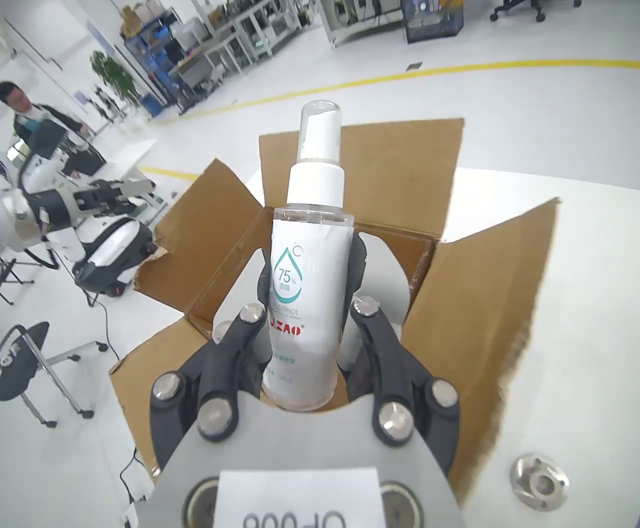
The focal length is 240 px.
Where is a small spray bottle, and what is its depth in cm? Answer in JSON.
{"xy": [312, 233], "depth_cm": 10.3}
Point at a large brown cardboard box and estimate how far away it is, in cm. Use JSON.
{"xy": [465, 327], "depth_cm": 16.7}
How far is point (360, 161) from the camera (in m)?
0.293
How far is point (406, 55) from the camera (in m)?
2.117
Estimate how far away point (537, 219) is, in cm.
15.6
